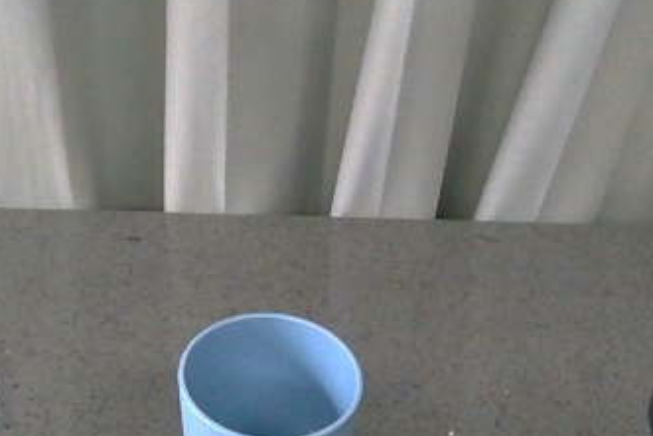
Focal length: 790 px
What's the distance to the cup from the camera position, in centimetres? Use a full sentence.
Measured from the camera, the cup is 38.4 centimeters away.

